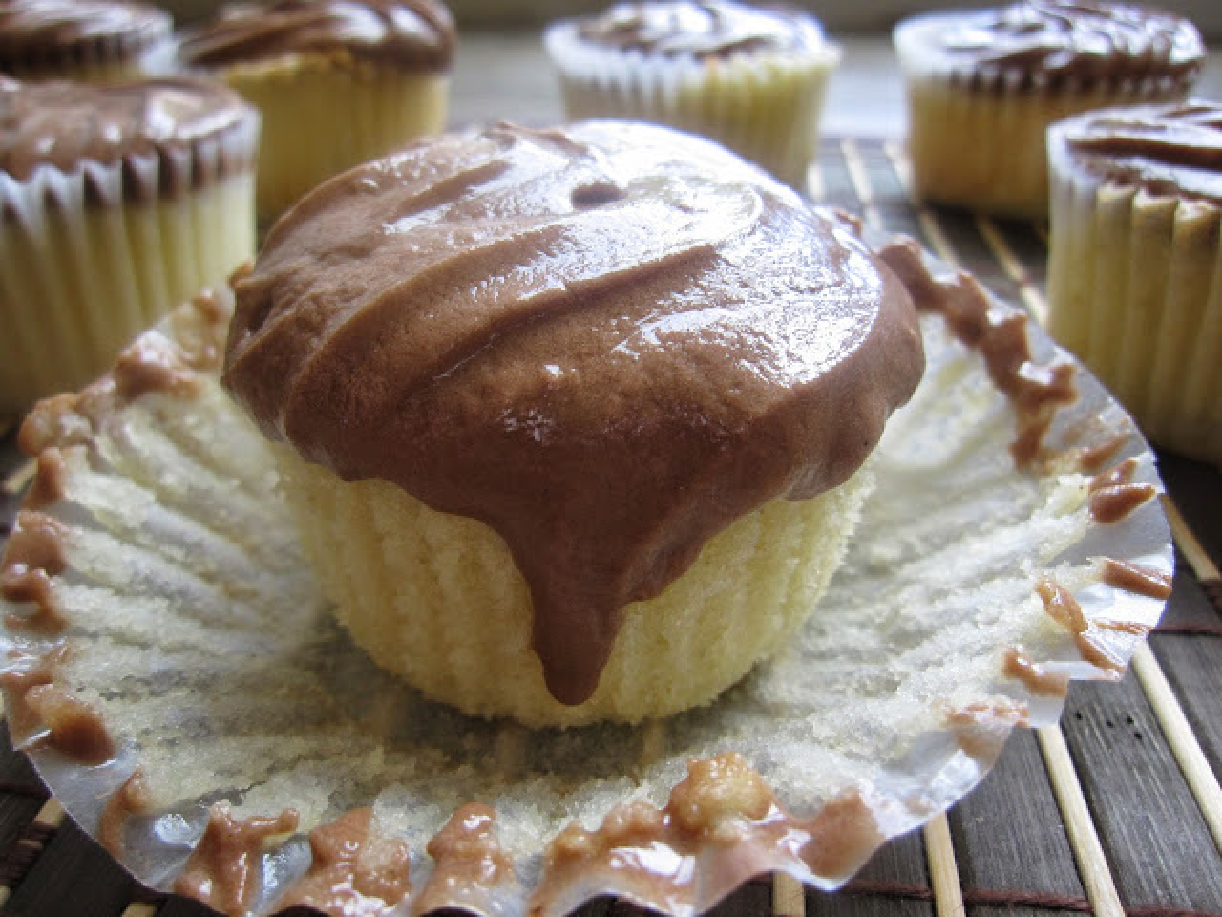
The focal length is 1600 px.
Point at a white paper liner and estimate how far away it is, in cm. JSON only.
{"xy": [705, 96], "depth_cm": 32.7}
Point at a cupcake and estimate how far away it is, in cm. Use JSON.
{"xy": [568, 409], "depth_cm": 17.8}
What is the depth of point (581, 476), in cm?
17.7
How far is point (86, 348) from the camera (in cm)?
26.3
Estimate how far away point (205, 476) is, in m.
0.219
